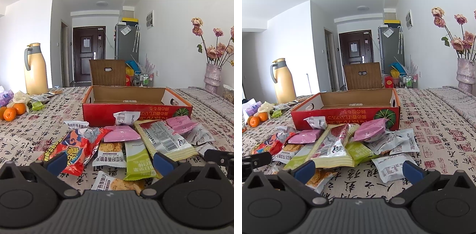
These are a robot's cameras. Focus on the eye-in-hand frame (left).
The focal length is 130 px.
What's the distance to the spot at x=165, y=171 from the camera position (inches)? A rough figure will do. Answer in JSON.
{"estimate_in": 4}

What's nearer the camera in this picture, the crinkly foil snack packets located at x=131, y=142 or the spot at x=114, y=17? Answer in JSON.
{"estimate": "crinkly foil snack packets located at x=131, y=142"}

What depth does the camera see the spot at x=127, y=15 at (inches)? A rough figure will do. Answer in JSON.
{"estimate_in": 119}

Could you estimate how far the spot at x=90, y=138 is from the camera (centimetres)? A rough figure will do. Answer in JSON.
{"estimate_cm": 27}

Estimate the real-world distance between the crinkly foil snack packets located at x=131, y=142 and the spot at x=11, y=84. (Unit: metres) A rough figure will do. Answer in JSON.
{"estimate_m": 3.41}

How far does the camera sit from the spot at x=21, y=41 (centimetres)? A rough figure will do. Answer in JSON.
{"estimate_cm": 205}

